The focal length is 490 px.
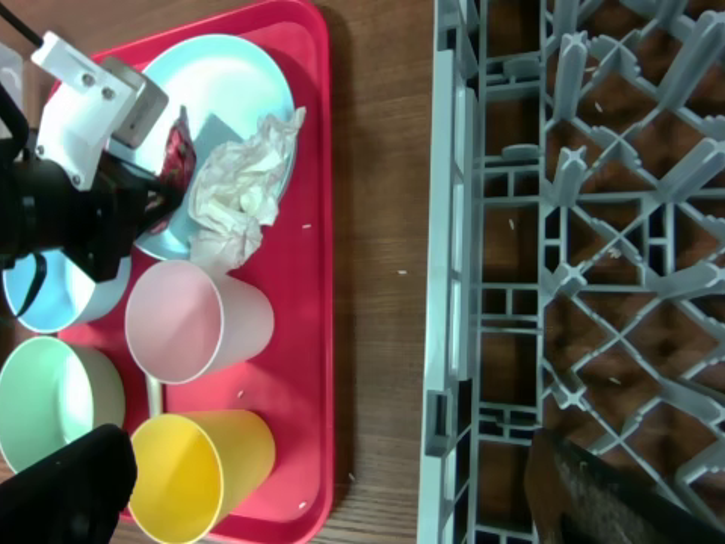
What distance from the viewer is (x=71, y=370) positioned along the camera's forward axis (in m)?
0.421

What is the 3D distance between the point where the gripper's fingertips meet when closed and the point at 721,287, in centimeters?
22.0

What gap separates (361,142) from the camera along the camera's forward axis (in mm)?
356

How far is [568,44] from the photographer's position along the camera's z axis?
0.733ft

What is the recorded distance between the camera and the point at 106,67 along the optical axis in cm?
26.6

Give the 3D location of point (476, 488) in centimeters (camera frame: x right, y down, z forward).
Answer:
(6.8, 12.9, 29.8)

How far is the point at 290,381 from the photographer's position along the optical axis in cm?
35.4

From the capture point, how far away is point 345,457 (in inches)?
13.34

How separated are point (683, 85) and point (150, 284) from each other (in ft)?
1.055

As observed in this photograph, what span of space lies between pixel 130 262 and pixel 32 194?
0.156m

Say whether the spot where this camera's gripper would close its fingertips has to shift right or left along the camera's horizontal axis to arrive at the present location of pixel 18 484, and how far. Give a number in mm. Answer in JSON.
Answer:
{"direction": "left", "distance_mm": 40}

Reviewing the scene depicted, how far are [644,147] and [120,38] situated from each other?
450 mm

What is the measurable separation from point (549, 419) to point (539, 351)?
4.0 cm

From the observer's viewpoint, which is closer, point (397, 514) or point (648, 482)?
point (648, 482)

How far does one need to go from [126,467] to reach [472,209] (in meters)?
0.247

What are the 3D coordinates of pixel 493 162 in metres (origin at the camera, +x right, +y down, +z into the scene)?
(0.079, -0.067, 0.305)

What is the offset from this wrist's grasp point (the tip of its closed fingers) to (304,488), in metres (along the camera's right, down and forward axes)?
(-0.034, 0.118, 0.249)

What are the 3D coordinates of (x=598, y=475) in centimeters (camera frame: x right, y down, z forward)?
(3.5, 3.0, 7.5)

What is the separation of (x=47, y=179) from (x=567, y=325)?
0.314 m

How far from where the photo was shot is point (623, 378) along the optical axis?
288 millimetres

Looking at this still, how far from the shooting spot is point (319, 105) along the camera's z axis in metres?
0.365

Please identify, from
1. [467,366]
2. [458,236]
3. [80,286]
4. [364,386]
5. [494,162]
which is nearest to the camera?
[458,236]

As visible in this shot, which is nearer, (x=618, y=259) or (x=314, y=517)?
(x=618, y=259)

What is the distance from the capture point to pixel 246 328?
314 mm

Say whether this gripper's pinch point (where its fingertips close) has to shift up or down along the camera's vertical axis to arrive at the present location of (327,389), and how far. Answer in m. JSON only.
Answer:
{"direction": "down", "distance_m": 0.044}

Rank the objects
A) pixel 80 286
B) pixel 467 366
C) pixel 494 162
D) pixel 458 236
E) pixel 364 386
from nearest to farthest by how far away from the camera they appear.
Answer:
pixel 458 236
pixel 467 366
pixel 494 162
pixel 364 386
pixel 80 286
